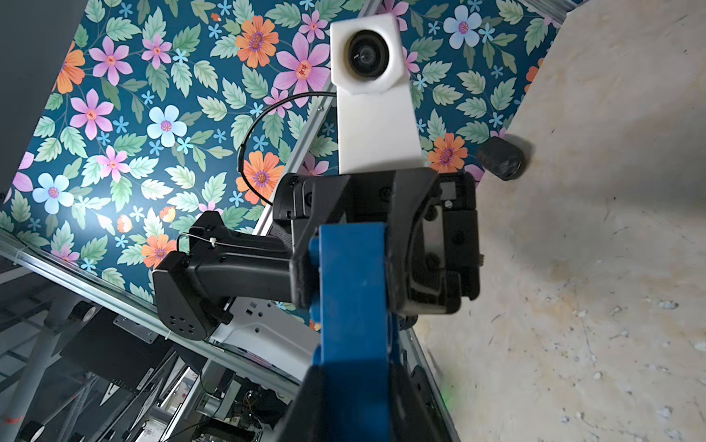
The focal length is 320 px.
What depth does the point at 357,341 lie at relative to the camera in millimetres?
87

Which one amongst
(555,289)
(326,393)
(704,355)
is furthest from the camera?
(555,289)

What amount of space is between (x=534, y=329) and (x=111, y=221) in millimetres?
871

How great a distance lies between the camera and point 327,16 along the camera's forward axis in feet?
2.26

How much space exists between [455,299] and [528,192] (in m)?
0.45

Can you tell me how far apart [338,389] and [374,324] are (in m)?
0.02

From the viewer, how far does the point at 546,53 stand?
72.7cm

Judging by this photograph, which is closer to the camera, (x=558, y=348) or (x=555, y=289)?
(x=558, y=348)

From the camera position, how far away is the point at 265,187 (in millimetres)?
755

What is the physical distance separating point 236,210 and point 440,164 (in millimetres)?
499

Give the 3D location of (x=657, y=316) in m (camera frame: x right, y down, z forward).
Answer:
(0.256, 0.075, 0.280)

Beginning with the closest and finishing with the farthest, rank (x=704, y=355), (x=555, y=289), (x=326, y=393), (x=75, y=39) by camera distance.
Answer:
(x=326, y=393), (x=704, y=355), (x=555, y=289), (x=75, y=39)

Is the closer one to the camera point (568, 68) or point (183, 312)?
point (183, 312)

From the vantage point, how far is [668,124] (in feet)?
1.12

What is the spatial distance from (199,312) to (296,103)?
19.56 inches

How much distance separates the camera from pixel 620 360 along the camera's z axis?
294 millimetres

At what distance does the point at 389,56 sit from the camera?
147 mm

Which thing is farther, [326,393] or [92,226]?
[92,226]

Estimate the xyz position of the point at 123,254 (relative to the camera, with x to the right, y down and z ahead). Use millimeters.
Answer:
(-552, 74, 768)

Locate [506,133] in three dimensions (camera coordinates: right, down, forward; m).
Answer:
(0.331, -0.177, 0.690)

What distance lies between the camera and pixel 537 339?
0.39m

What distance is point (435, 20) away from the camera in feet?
2.33

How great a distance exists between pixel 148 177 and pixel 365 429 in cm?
82.2
